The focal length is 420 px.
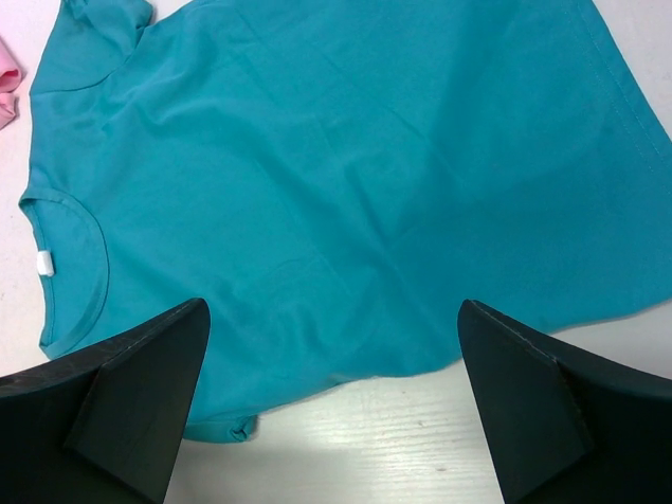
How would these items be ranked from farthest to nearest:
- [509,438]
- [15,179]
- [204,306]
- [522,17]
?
[15,179], [522,17], [204,306], [509,438]

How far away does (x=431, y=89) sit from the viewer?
33.3 cm

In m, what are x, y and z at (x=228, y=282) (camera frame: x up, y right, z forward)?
(-0.026, -0.094, 0.362)

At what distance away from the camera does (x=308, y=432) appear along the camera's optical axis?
32.6 cm

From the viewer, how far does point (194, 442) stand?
35.7cm

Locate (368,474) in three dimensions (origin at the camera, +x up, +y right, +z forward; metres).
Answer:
(-0.165, 0.024, 0.307)

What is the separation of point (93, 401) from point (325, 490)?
283 mm

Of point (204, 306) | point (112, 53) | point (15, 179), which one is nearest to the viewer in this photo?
point (204, 306)

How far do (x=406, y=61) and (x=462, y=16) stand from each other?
0.182ft

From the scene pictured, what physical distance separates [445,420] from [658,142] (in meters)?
0.24

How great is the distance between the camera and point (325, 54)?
0.37m

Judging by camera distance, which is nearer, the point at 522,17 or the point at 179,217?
the point at 522,17

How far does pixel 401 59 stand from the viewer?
345 millimetres

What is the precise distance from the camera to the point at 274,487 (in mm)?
328

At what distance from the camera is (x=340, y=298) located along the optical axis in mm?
329

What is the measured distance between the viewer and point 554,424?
8.3 centimetres

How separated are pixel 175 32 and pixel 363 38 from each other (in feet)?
0.68

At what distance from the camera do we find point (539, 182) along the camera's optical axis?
297 millimetres

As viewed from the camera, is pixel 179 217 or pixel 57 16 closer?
pixel 179 217

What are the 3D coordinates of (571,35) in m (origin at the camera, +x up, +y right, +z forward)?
(0.160, 0.175, 0.305)

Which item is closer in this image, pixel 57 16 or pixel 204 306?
pixel 204 306

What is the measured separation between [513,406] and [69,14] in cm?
60.5

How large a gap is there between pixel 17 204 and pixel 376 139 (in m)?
0.42
